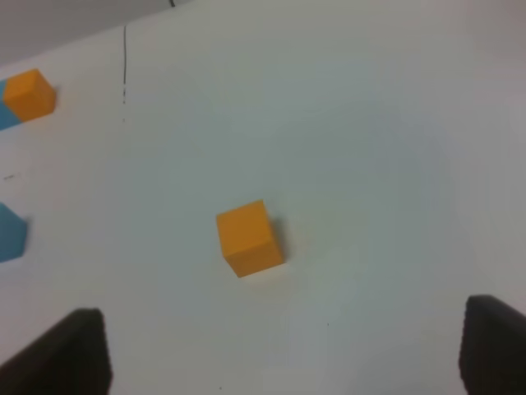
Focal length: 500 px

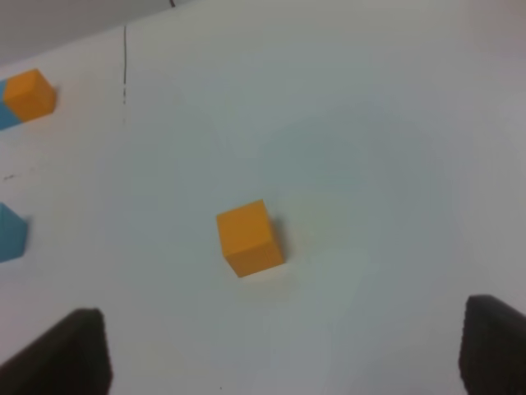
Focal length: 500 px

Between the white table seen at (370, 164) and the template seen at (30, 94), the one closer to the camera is the white table.
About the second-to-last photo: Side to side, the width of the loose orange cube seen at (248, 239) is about 42 mm.
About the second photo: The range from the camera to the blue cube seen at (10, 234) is 467 mm.
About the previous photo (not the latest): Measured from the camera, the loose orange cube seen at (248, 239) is 378 mm away.
